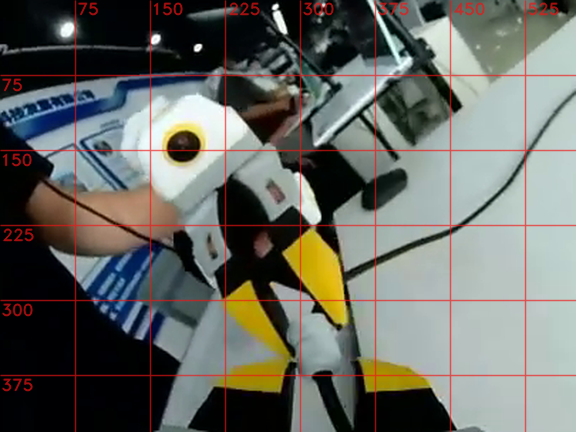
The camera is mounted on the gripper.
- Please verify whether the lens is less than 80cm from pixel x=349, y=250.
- yes
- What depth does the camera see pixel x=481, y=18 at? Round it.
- about 297cm
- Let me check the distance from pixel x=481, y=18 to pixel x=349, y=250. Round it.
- about 465cm
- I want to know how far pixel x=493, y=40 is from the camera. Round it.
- about 236cm
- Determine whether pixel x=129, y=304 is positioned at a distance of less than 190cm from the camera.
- yes
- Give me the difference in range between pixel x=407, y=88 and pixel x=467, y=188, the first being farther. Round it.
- about 196cm
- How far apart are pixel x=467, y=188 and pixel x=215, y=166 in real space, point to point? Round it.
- about 35cm
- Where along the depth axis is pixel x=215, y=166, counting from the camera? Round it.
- about 17cm
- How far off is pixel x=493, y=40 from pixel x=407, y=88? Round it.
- about 149cm
